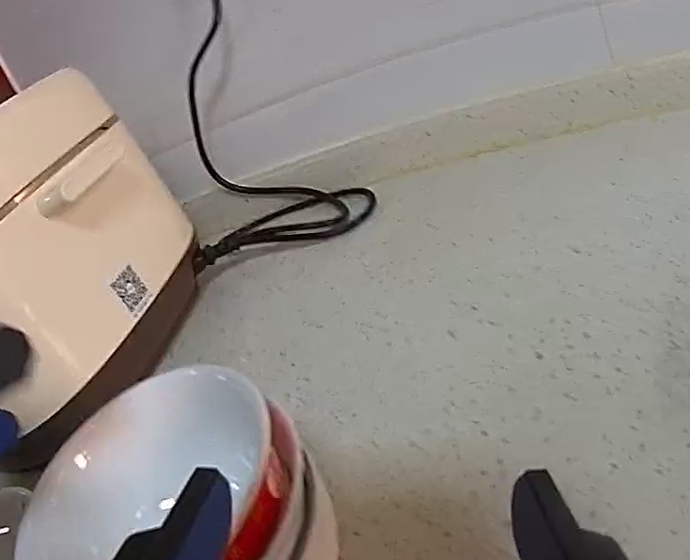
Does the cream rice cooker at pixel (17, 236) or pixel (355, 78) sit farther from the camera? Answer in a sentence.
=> Seen from the camera, of the cream rice cooker at pixel (17, 236) and pixel (355, 78) the further one is pixel (355, 78).
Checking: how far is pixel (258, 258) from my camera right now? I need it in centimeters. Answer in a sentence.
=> In camera coordinates, pixel (258, 258) has a depth of 45.2 cm.
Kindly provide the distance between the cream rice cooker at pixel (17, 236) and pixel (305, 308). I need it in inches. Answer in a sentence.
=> A straight line from the cream rice cooker at pixel (17, 236) to pixel (305, 308) would be 7.1 in long.
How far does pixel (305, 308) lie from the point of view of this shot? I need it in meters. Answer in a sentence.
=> Relative to the camera, pixel (305, 308) sits at a depth of 0.362 m.
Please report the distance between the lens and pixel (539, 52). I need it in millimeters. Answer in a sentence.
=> Pixel (539, 52) has a depth from the camera of 443 mm.
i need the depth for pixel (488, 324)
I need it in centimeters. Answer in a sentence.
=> The camera is separated from pixel (488, 324) by 27.8 cm.
